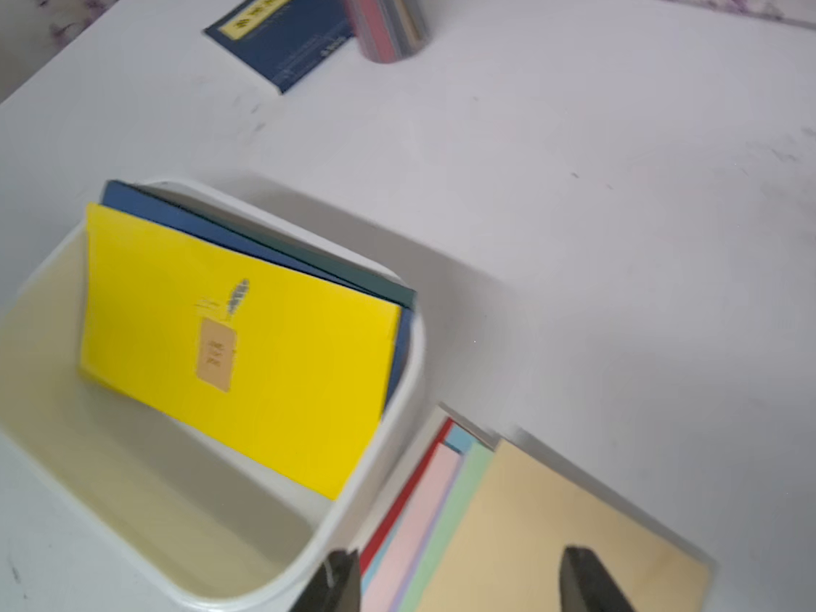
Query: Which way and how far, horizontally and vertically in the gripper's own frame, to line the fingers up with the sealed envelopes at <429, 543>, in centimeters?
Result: It's 1.2 centimeters left and 13.2 centimeters down in the gripper's frame.
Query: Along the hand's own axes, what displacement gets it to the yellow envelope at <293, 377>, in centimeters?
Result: In the end effector's own frame, reaching the yellow envelope at <293, 377> takes a move of 8.5 centimeters left, 6.4 centimeters down and 15.2 centimeters forward.
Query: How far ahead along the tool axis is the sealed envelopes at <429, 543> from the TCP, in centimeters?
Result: The sealed envelopes at <429, 543> are 11.1 centimeters ahead.
